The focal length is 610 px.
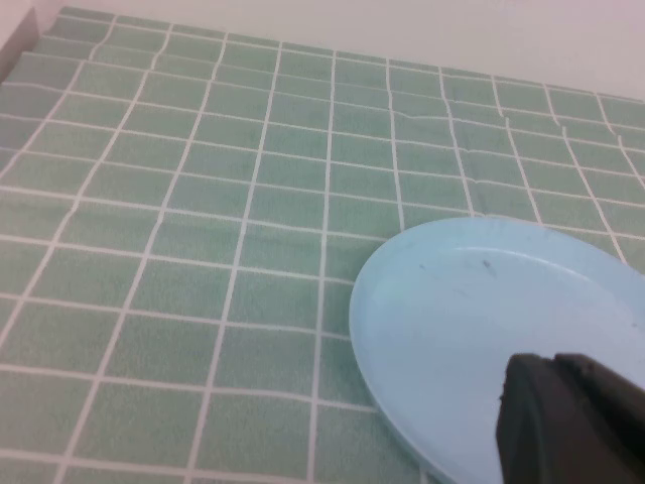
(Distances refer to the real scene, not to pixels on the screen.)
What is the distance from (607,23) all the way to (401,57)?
0.597ft

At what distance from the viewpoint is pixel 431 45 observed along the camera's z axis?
0.574 meters

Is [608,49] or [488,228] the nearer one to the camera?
[488,228]

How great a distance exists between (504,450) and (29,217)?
34.0 centimetres

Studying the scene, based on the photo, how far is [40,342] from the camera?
0.305 m

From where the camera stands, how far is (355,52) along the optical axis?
23.13 inches

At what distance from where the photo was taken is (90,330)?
1.026 ft

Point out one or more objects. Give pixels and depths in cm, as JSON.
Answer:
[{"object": "blue plate", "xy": [494, 333], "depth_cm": 34.3}]

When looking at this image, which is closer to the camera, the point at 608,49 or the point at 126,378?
the point at 126,378

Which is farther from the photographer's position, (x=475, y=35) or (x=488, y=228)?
(x=475, y=35)

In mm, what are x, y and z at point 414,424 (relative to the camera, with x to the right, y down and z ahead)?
(42, 84, 292)

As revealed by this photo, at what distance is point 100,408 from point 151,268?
0.304 ft

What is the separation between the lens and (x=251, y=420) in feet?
0.921

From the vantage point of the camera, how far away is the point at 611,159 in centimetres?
49.8

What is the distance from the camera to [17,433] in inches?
10.53

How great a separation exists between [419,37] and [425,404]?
384 mm

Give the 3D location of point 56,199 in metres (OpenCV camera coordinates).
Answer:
(-0.169, -0.030, 0.389)

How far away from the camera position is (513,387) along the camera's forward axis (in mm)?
110
